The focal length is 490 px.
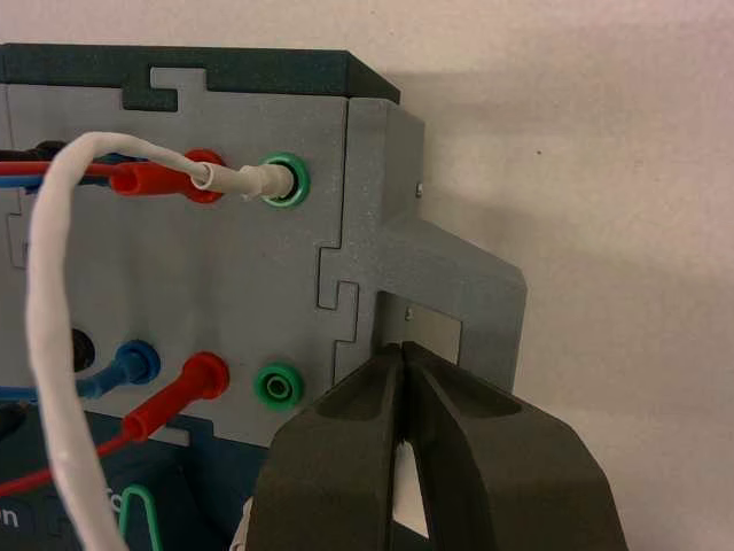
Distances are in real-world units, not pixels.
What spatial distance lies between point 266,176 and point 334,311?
0.128 ft

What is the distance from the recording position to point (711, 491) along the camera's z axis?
0.17 m

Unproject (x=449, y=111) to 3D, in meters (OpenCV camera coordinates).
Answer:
(0.028, -0.057, 0.169)

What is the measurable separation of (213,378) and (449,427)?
7.7 centimetres

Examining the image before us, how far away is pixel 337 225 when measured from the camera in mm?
123

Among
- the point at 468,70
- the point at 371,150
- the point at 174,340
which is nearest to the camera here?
the point at 371,150

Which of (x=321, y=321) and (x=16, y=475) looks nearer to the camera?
(x=321, y=321)

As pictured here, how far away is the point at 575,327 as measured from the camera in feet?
0.57

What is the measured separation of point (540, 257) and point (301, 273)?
90mm

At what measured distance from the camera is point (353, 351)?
130mm

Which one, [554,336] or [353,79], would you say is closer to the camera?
[353,79]

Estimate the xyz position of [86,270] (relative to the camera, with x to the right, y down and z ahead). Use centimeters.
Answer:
(-8.3, -0.2, 14.3)

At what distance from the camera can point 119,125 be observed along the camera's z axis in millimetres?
130

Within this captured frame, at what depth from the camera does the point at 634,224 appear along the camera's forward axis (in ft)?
0.54

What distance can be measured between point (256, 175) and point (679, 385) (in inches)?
6.32

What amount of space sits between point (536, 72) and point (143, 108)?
4.79 inches

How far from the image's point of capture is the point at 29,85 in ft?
0.44

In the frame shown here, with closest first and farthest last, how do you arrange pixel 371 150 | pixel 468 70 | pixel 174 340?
pixel 371 150 → pixel 174 340 → pixel 468 70

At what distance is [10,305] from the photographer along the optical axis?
15.4cm

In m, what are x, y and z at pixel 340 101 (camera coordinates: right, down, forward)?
(-0.006, -0.041, 0.115)

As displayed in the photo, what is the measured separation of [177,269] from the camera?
136 mm

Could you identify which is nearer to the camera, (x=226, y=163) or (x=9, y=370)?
(x=226, y=163)
